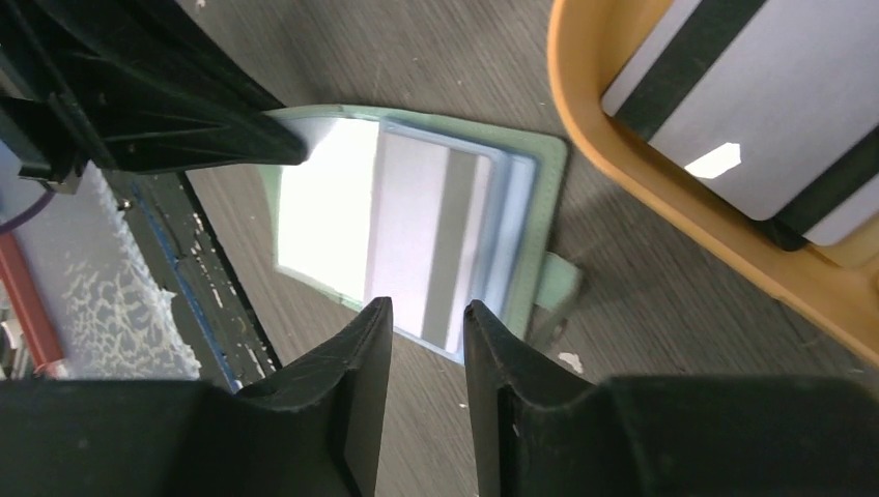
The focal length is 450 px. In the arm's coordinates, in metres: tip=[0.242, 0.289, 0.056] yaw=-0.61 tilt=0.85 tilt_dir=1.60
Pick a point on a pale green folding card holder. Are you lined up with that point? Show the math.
Pale green folding card holder: at (544, 285)
Spot straight below the gripper: (485, 278)
Gap right in the image ≈ 0.024 m
Gap up in the image ≈ 0.001 m
Image right, in the arm's axes = (cos(yaw), sin(yaw)) = (cos(-0.61), sin(-0.61)) = (0.820, -0.573)
Image up, in the arm's axes = (-sin(yaw), cos(yaw)) = (0.573, 0.820)
Move = gap right · image right + gap up · image up = 0.024 · (0.820, -0.573) + 0.001 · (0.573, 0.820) = (0.020, -0.013) m
Goal = tip + move = (0.242, 0.289) + (0.020, -0.013) = (0.262, 0.276) m
Distance to move = √(0.020² + (-0.013)²) = 0.024 m
Lined up (within 0.02 m)? 0.024 ≥ 0.02, so no
